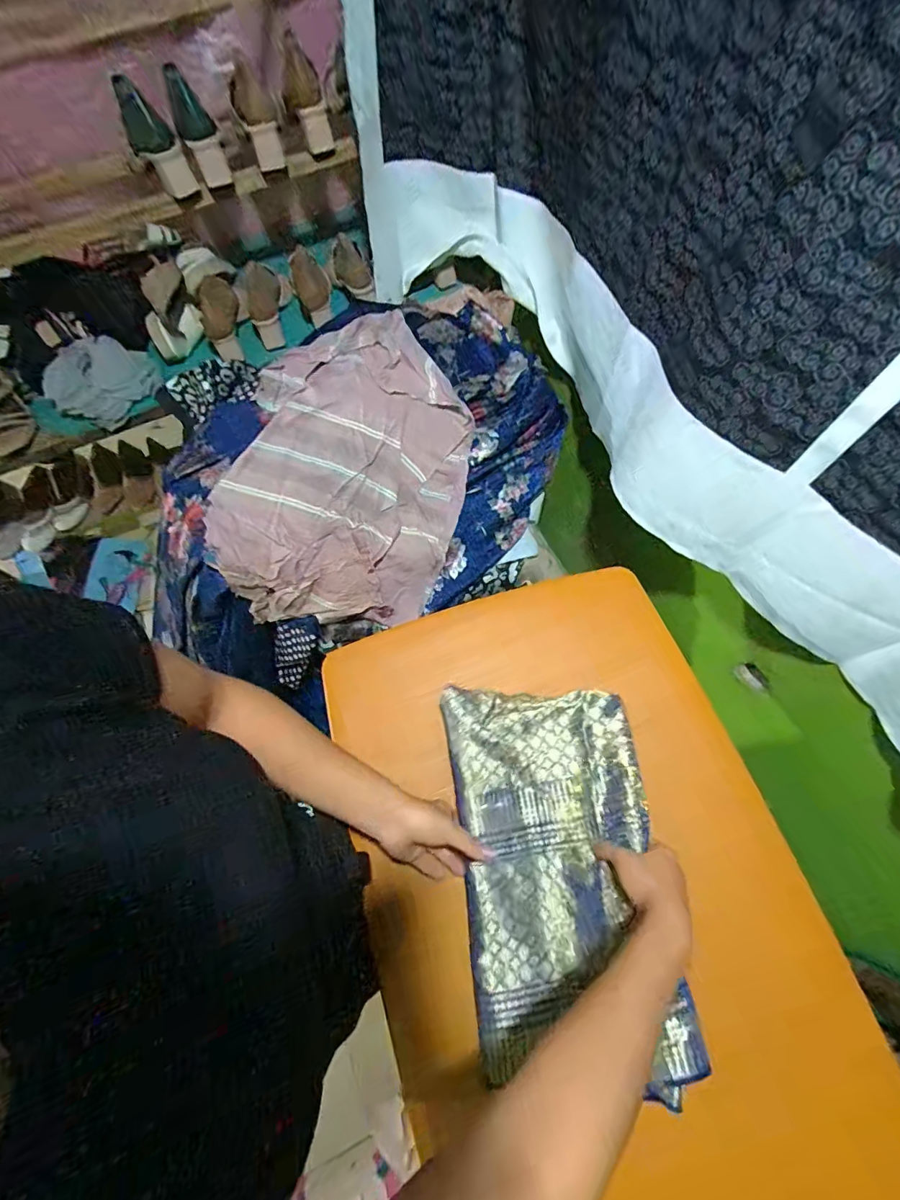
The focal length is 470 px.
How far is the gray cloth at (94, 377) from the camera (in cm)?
94.6
